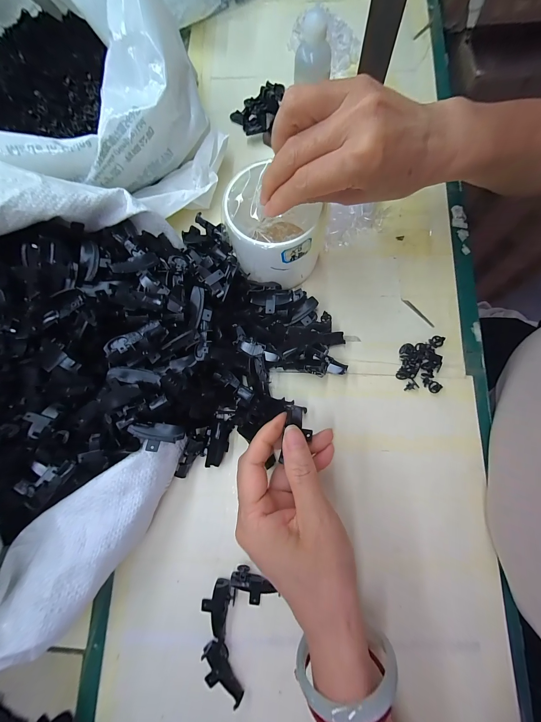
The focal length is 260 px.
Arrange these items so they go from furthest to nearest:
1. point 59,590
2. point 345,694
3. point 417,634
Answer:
point 417,634 → point 59,590 → point 345,694

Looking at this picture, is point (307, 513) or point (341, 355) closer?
point (307, 513)

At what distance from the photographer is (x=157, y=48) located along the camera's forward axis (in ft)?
0.697

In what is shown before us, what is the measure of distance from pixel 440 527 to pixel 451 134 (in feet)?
1.000

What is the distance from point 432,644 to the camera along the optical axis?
0.200 metres

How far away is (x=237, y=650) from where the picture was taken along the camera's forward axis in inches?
8.23

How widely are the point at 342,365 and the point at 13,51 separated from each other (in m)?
0.489

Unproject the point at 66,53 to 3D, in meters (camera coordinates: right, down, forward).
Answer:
(-0.227, -0.342, 0.289)

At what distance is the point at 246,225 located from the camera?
0.211 meters

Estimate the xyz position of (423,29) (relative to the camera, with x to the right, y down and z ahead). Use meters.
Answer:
(0.199, -0.432, 0.338)

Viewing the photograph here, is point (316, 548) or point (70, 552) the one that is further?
point (70, 552)

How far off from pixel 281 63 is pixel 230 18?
0.367 feet

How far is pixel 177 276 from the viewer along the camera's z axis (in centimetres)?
23.2

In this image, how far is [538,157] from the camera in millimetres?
209

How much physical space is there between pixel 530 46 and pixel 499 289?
690mm

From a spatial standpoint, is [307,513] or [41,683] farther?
[41,683]

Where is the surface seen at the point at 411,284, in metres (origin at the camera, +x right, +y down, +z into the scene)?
(0.144, -0.078, 0.264)

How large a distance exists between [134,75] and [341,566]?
1.310 ft

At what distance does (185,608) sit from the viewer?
21.6 cm

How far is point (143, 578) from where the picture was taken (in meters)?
0.221

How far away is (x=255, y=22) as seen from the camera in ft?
1.160

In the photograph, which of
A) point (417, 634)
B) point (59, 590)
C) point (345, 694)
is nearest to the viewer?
point (345, 694)

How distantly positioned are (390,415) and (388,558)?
12.0cm
